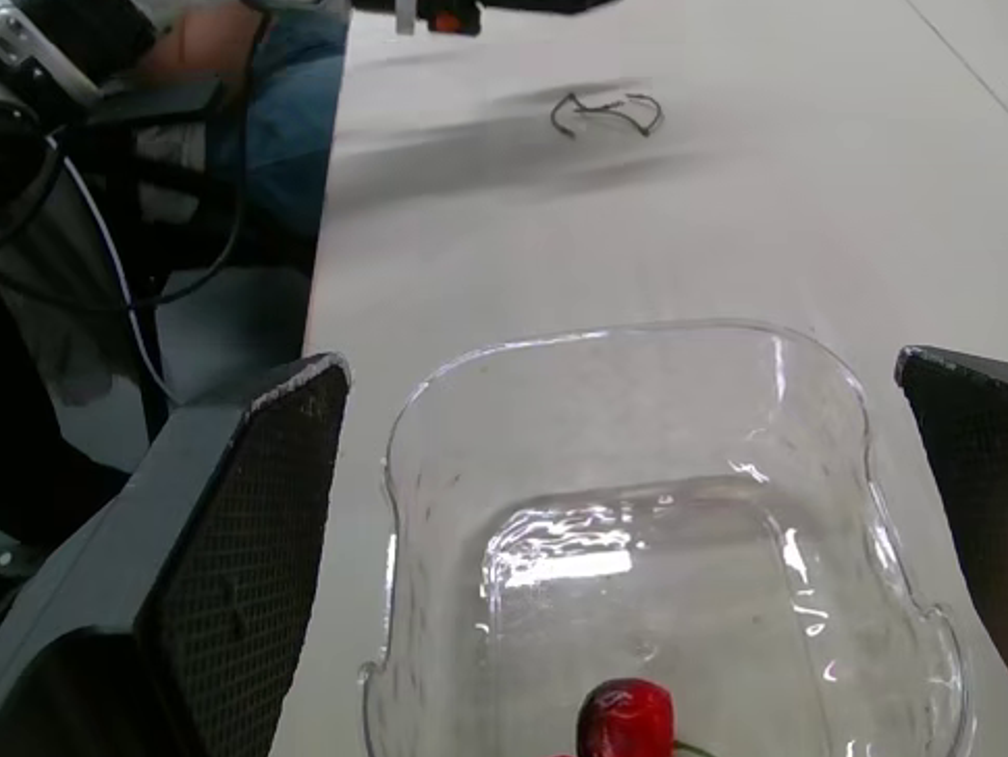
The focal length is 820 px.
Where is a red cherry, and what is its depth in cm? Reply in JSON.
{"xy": [624, 726], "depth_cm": 23.7}
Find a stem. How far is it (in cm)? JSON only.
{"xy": [680, 745], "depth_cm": 25.2}
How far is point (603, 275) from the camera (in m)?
0.398
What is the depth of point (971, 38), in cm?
50.3
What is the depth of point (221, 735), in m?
0.064
